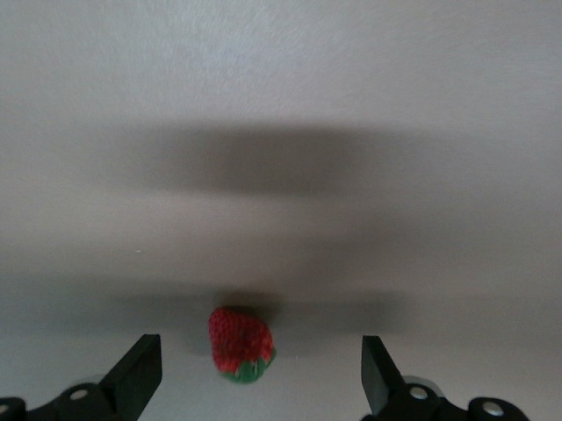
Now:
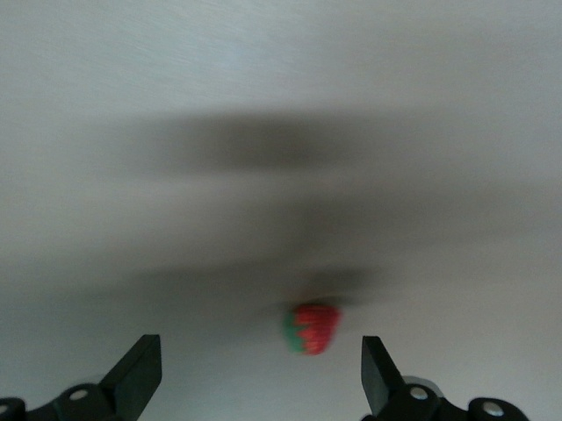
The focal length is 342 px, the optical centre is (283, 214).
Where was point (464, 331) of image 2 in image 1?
[435, 372]
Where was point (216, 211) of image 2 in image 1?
[151, 179]
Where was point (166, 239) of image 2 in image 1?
[86, 204]
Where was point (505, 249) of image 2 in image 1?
[497, 282]
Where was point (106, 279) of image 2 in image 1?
[6, 242]
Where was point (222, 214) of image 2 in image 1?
[158, 184]
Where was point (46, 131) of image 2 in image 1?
out of view
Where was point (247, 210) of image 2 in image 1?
[189, 183]
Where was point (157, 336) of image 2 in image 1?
on the gripper
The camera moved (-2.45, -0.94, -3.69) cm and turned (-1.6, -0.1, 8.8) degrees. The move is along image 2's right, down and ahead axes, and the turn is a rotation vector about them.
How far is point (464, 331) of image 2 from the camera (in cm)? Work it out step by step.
Same point in image 1: (435, 372)
Lens distortion: small
Without the rotation = (435, 372) rotated by (1.6, 0.1, -8.8) degrees = (455, 336)
Disparity in x = 455 − 464 = -9 px, too small to triangulate
Depth by eye ≈ 23.9 cm
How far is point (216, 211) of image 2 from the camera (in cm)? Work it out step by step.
Same point in image 1: (151, 179)
Lens distortion: small
Without the rotation = (151, 179) rotated by (1.6, 0.1, -8.8) degrees = (147, 190)
Disparity in x = 147 − 216 = -69 px
Pixels from centre = 147 − 283 = -136 px
Depth = (focal length × move right − pixels from centre × move ahead) / disparity = (342 × (-2.45) − (-136) × (-3.69)) / (-69) = (-837.9 − 501.84) / (-69) = -1339.74 / (-69) = 19.4 cm
